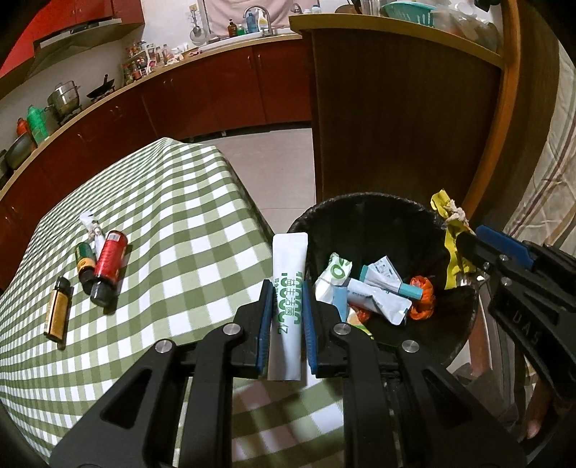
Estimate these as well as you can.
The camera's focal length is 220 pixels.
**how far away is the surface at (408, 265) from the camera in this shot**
27.6 cm

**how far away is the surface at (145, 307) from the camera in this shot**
12.9 cm

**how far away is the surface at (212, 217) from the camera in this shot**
18.1 cm

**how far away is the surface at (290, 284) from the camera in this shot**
12.1 cm

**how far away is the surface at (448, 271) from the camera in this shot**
13.4 cm

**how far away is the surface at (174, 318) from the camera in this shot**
12.2 cm

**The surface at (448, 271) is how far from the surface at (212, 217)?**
19.5 cm

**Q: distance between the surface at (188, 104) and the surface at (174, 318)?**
184.3 cm

